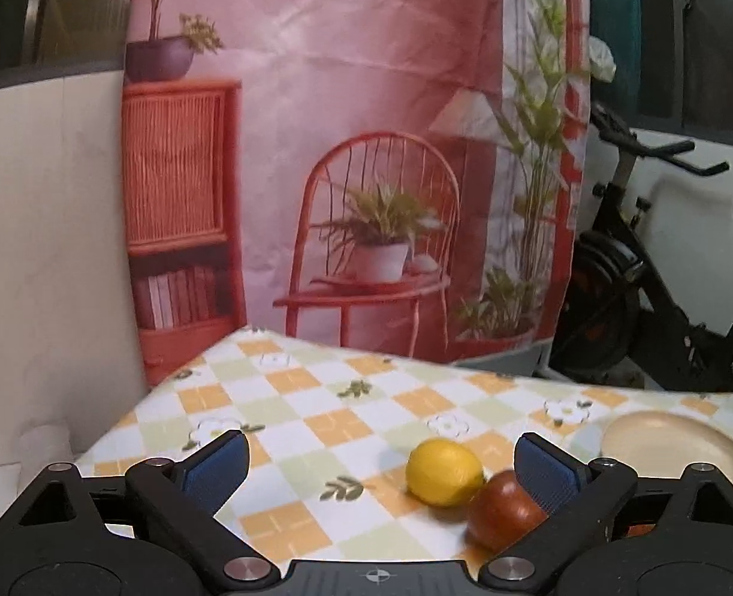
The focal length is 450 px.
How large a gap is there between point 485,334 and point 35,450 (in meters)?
1.32

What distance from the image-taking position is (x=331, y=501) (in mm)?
344

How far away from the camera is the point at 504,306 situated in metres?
1.27

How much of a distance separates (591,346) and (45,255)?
1.67 m

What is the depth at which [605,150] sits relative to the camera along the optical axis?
53.05 inches

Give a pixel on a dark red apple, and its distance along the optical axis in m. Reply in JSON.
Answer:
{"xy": [499, 511], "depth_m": 0.274}

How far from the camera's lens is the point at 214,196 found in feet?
2.55

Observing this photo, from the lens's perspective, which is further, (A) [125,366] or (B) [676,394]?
(A) [125,366]

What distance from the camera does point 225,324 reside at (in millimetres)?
860

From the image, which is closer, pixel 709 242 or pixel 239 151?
pixel 239 151

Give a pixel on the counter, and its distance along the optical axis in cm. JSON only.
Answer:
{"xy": [328, 400], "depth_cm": 50.0}

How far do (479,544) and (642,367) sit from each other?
1.27m

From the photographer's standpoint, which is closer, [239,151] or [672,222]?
[239,151]

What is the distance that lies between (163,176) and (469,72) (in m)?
0.73

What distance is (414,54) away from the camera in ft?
2.91

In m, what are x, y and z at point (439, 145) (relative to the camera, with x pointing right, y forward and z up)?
(0.165, 0.991, 0.355)

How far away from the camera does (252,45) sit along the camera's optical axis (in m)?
0.72

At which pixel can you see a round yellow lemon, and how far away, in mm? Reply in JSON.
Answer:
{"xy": [443, 472], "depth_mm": 324}

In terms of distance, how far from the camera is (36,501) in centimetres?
6.9

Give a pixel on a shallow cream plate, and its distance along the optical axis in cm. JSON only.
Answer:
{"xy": [670, 442], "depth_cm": 40.4}

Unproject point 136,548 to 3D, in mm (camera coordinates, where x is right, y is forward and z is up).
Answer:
(-38, 58, -40)
